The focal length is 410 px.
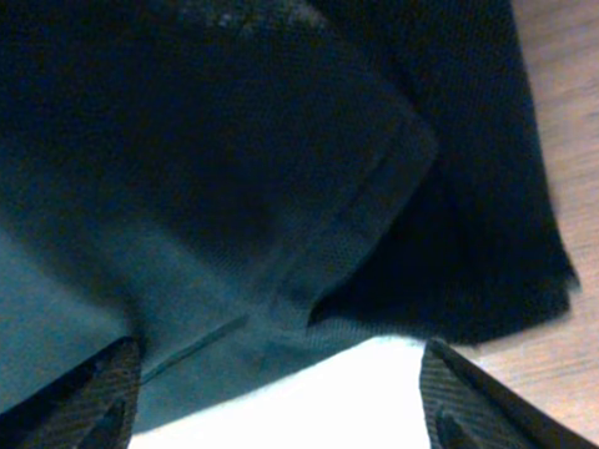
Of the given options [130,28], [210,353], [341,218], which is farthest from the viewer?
[210,353]

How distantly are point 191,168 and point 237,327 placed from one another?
0.043 metres

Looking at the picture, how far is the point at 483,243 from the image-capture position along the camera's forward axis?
8.7 cm

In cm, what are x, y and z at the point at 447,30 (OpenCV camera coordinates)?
(2.4, -3.2, 6.7)

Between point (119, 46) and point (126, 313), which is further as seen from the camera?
point (126, 313)

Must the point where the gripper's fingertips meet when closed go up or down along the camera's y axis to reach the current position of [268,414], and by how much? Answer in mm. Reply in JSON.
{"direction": "down", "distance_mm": 26}

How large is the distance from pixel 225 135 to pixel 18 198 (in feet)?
0.143

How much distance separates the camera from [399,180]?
0.260ft

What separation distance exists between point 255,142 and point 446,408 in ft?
0.214

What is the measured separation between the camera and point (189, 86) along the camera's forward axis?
0.067 m

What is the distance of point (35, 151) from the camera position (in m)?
0.071

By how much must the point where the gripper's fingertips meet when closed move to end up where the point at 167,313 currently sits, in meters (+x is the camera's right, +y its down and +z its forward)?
(-0.026, -0.013, -0.001)

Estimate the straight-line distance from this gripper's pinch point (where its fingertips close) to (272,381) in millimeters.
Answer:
24

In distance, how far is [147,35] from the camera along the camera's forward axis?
0.206ft

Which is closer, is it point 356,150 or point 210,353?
point 356,150

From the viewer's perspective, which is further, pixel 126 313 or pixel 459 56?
pixel 126 313

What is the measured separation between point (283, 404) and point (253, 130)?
9.0 centimetres

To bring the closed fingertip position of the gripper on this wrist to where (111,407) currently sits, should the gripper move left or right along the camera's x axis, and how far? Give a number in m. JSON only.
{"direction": "left", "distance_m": 0.033}

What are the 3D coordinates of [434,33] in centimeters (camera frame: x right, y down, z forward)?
(2.2, -3.1, 6.7)

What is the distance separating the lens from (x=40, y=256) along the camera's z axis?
0.084 m

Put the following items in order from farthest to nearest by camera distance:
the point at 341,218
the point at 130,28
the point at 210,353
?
the point at 210,353
the point at 341,218
the point at 130,28

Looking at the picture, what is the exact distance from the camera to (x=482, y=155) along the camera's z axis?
0.256ft

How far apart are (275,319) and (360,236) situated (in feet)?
0.092

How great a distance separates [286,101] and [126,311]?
0.062 metres

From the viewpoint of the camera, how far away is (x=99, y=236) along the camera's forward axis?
82mm

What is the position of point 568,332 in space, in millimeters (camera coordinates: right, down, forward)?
(72, 29, 112)

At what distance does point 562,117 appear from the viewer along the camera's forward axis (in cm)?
7.9
